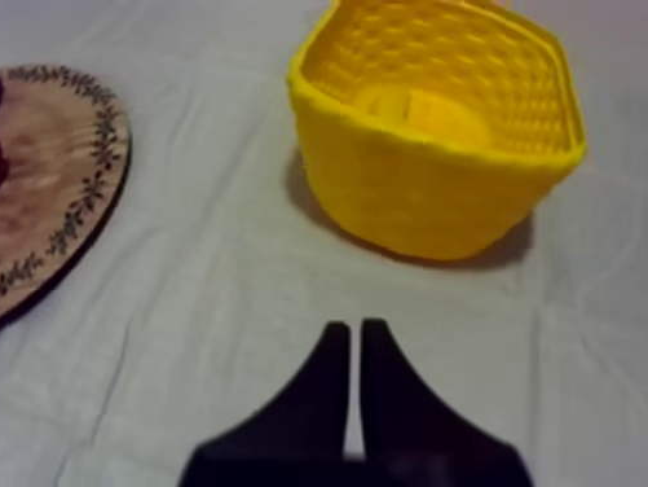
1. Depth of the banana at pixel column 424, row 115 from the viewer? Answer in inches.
16.6 in.
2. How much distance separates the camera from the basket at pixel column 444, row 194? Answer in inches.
10.4 in.
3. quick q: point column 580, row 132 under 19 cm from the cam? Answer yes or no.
No.
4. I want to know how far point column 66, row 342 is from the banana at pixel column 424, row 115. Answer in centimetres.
33.2 cm.
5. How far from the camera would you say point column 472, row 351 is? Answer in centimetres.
29.1 cm.
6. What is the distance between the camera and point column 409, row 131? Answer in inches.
9.5 in.
